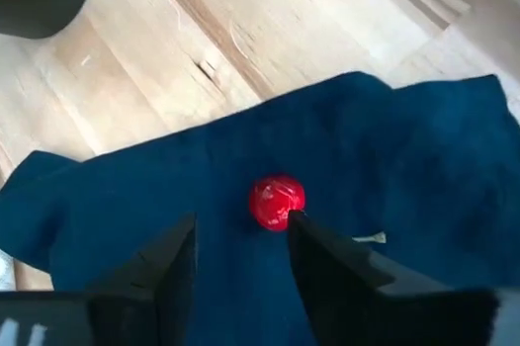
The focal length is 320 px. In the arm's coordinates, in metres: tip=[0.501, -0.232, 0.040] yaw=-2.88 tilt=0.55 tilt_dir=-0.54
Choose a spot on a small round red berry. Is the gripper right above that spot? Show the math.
Small round red berry: at (276, 202)
Spot straight below the gripper: (262, 215)
Gap right in the picture ≈ 0.006 m
Gap up in the picture ≈ 0.006 m
Picture right, in the arm's axes = (cos(yaw), sin(yaw)) = (cos(-2.88), sin(-2.88)) = (-0.966, -0.259)
Picture up, in the arm's axes = (-sin(yaw), cos(yaw)) = (0.259, -0.966)
Move = gap right × picture right + gap up × picture up = 0.006 × (-0.966, -0.259) + 0.006 × (0.259, -0.966) = (-0.004, -0.007) m
Target = tip + move = (0.501, -0.232) + (-0.004, -0.007) = (0.497, -0.239) m
Length of the move = √((-0.004)² + (-0.007)²) = 0.008 m
Lined up (within 0.02 m)? 0.008 < 0.02, so yes
